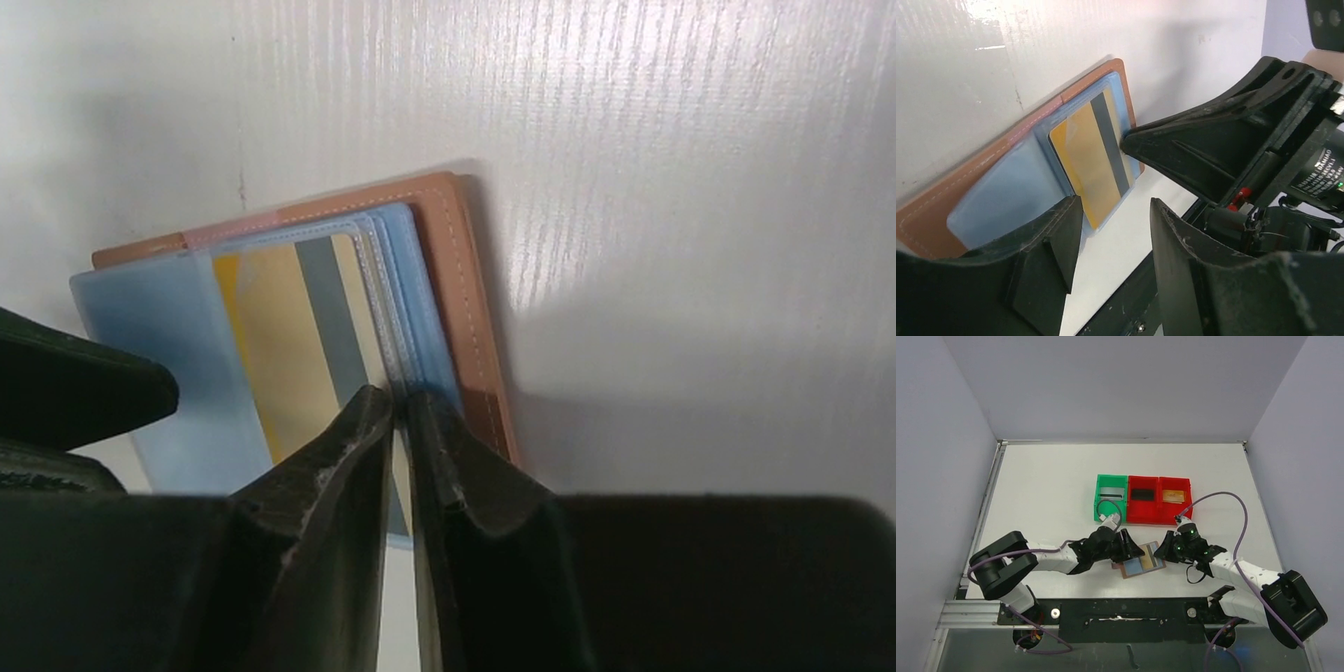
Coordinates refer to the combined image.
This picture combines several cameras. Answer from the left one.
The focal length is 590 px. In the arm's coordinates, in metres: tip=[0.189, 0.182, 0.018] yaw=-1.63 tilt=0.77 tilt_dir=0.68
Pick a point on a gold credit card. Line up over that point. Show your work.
Gold credit card: pixel (281, 361)
Where the gripper would land: (404, 399)
Gap right in the image ≈ -0.042 m
Gap up in the image ≈ 0.001 m
Image right, in the arm's axes = (cos(yaw), sin(yaw)) = (cos(-1.63), sin(-1.63)) = (-0.059, -0.998)
Image up, in the arm's axes = (-sin(yaw), cos(yaw)) = (0.998, -0.059)
Move = gap right × image right + gap up × image up = -0.042 × (-0.059, -0.998) + 0.001 × (0.998, -0.059) = (0.003, 0.042) m
Goal = tip + move = (0.189, 0.182) + (0.003, 0.042) = (0.192, 0.224) m
Distance to move = √(0.003² + 0.042²) = 0.042 m
Lined up to begin with (within 0.02 m)? 0.042 ≥ 0.02, so no
